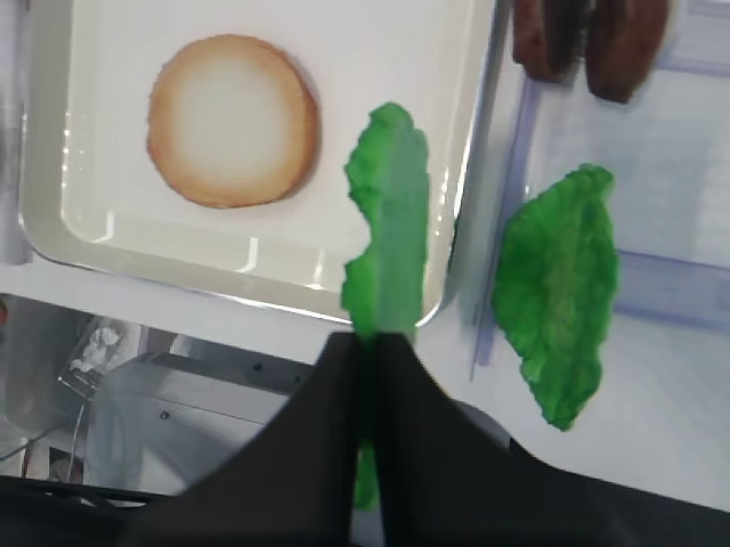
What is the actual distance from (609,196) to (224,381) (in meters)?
0.47

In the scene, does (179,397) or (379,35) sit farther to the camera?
(179,397)

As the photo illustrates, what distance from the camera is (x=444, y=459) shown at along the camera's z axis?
0.07m

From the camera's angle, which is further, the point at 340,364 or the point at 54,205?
the point at 54,205

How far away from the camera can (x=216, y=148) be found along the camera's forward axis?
0.31 metres

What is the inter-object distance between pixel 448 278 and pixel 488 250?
28 millimetres

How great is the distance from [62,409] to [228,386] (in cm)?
78.8

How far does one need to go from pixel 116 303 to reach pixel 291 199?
0.14m

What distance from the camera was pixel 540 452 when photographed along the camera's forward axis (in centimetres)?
32.4

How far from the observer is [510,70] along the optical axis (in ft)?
0.97

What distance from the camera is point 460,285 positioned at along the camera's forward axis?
0.32 m

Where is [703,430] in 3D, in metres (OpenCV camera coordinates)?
(0.181, 0.095, 0.304)

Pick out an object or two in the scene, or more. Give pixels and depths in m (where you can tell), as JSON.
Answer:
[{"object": "lettuce", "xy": [388, 218]}, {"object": "tray", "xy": [257, 282], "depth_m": 0.334}]

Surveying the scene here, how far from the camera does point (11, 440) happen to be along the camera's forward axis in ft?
4.39

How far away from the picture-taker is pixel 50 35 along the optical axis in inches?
12.67

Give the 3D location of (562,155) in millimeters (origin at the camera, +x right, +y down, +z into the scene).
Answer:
(103, -53, 297)

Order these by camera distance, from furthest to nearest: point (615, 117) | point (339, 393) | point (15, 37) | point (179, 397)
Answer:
1. point (179, 397)
2. point (15, 37)
3. point (615, 117)
4. point (339, 393)

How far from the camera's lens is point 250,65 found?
0.982 feet
